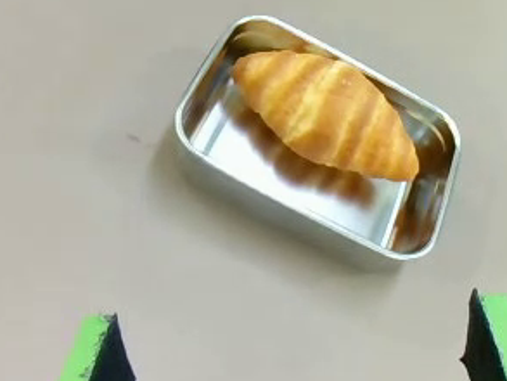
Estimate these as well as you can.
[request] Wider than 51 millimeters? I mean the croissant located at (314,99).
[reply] yes
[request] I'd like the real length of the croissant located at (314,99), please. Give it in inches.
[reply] 4.7
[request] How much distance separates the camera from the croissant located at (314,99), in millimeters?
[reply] 422
